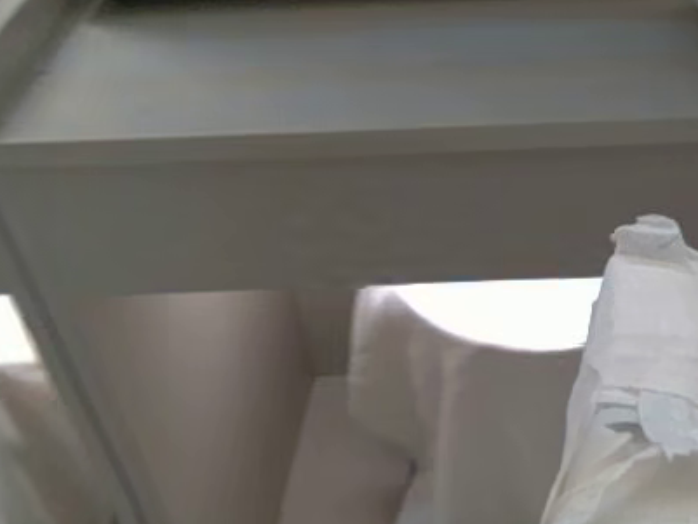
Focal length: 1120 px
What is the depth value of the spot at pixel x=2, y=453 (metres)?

about 0.906 m

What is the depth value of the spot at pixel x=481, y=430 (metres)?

about 0.827 m

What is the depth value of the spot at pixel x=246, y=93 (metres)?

about 0.605 m

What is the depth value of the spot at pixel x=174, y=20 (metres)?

about 0.679 m

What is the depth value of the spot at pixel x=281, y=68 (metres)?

about 0.620 m

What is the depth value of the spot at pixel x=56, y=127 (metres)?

about 0.606 m

